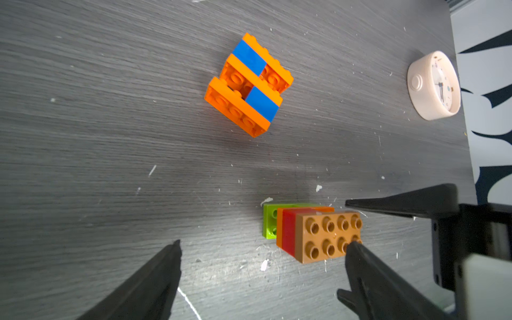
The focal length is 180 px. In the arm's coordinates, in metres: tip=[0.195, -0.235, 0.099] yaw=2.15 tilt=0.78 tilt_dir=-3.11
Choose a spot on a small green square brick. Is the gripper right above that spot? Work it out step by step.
Small green square brick: at (271, 208)
Going straight down, the gripper lands at: (217, 226)
Offset right in the image ≈ 0.053 m
Offset up in the image ≈ 0.015 m
Image right, in the arm's axes = (cos(yaw), sin(yaw)) = (cos(2.15), sin(2.15)) = (-0.547, 0.837)
Image up, in the arm's axes = (-sin(yaw), cos(yaw)) = (-0.837, -0.547)
Move = offset right · image right + offset up · image up = 0.053 · (-0.547, 0.837) + 0.015 · (-0.837, -0.547) = (-0.042, 0.036) m
New position = tip + move = (0.195, -0.235) + (-0.042, 0.036) = (0.153, -0.199) m
Distance to move = √((-0.042)² + 0.036²) = 0.055 m
Lined up (within 0.02 m)? 0.055 ≥ 0.02, so no
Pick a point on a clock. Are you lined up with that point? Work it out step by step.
Clock: at (432, 80)
Going straight down, the gripper lands at: (217, 226)
Offset right in the image ≈ 0.387 m
Offset up in the image ≈ 0.221 m
Image right, in the arm's axes = (cos(yaw), sin(yaw)) = (cos(2.15), sin(2.15)) = (-0.547, 0.837)
Image up, in the arm's axes = (-sin(yaw), cos(yaw)) = (-0.837, -0.547)
Move = offset right · image right + offset up · image up = 0.387 · (-0.547, 0.837) + 0.221 · (-0.837, -0.547) = (-0.397, 0.203) m
New position = tip + move = (0.195, -0.235) + (-0.397, 0.203) = (-0.202, -0.032) m
Distance to move = √((-0.397)² + 0.203²) = 0.446 m
Lined up (within 0.02 m)? 0.446 ≥ 0.02, so no
